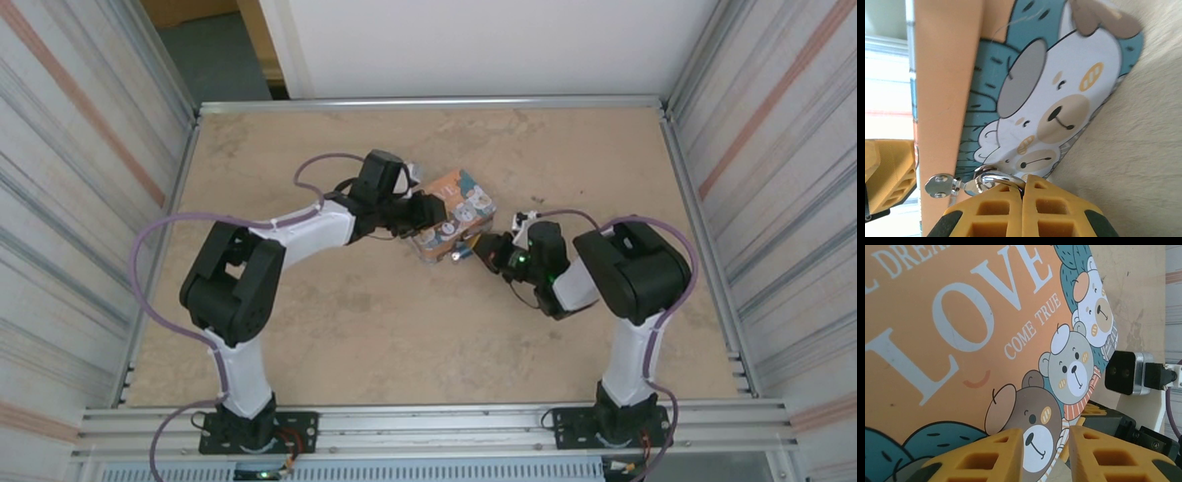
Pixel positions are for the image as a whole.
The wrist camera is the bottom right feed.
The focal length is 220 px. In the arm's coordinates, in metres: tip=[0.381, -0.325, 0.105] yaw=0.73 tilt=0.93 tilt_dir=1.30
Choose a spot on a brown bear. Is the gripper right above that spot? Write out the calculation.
Brown bear: pixel (1025, 419)
Where the gripper would land: (1022, 428)
Gap right in the picture ≈ 0.002 m
Gap up in the picture ≈ 0.004 m
Picture right, in the arm's axes = (cos(yaw), sin(yaw)) = (cos(0.73), sin(0.73)) = (0.745, 0.667)
Picture up, in the arm's axes = (-sin(yaw), cos(yaw)) = (-0.667, 0.745)
Move = gap right × picture right + gap up × picture up = 0.002 × (0.745, 0.667) + 0.004 × (-0.667, 0.745) = (-0.001, 0.004) m
New position = tip + move = (0.381, -0.325) + (-0.001, 0.004) = (0.380, -0.321) m
Distance to move = √((-0.001)² + 0.004²) = 0.004 m
Lined up (within 0.02 m)? 0.004 < 0.02, so yes
